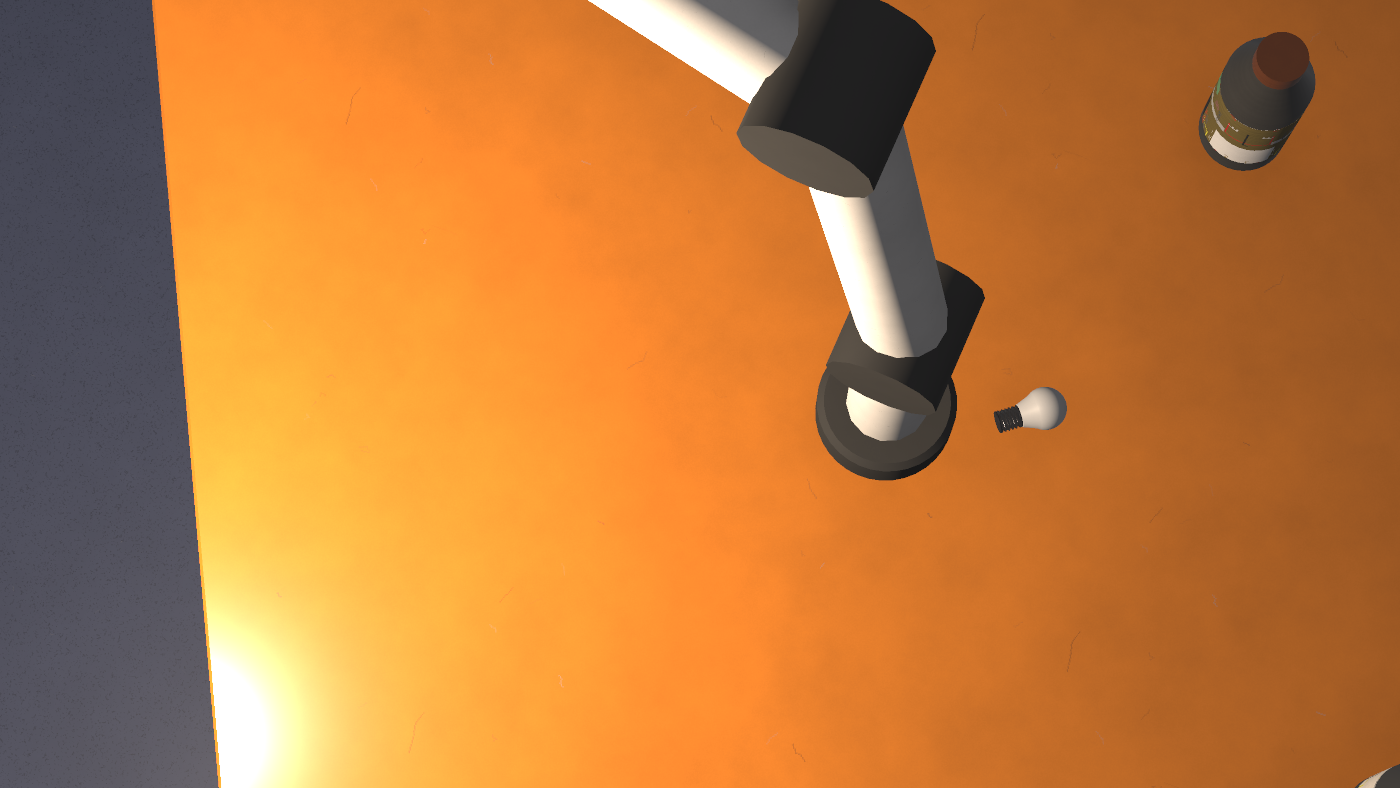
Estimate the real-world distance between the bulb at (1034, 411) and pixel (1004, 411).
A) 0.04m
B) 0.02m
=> B
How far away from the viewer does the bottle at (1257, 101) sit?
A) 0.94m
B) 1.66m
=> B
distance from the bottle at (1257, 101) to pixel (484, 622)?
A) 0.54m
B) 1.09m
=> A
